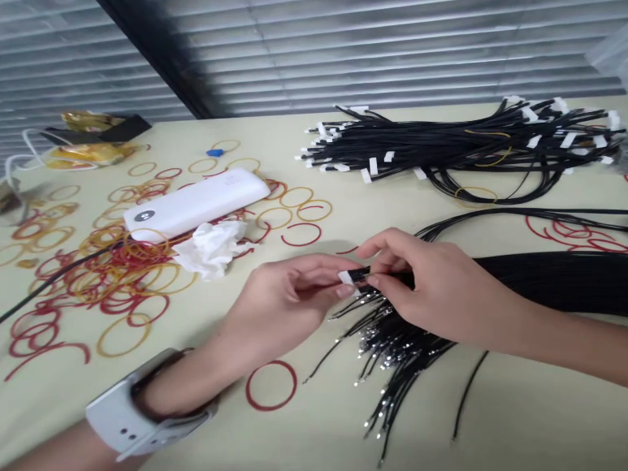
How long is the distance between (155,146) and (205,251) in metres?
0.38

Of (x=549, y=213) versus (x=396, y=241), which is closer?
(x=396, y=241)

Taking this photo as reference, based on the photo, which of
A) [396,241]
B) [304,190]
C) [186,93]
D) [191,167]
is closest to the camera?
[396,241]

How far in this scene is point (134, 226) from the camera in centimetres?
30.7

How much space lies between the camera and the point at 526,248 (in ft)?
0.64

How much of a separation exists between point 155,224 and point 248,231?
0.298ft

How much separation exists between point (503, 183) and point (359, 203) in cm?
16.4

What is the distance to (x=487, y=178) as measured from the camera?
259 millimetres

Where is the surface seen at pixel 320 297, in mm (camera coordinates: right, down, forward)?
(7, 60, 193)

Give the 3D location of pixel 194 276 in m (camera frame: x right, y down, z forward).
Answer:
(-0.112, 0.053, 0.279)

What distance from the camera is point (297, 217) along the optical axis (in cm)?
29.6

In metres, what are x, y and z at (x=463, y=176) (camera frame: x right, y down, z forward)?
(0.175, -0.092, 0.270)

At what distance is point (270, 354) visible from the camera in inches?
6.38

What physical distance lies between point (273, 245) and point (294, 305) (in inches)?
4.61

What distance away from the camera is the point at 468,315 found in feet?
0.42

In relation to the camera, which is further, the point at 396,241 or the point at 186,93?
the point at 186,93

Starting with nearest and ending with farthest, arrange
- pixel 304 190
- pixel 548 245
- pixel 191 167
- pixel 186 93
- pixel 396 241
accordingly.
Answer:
pixel 396 241 → pixel 548 245 → pixel 304 190 → pixel 191 167 → pixel 186 93

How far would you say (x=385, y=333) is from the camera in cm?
18.5

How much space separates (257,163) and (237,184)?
0.321 feet

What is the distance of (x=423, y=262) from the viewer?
142 millimetres

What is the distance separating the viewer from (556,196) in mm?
218

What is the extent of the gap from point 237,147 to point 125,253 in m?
0.25
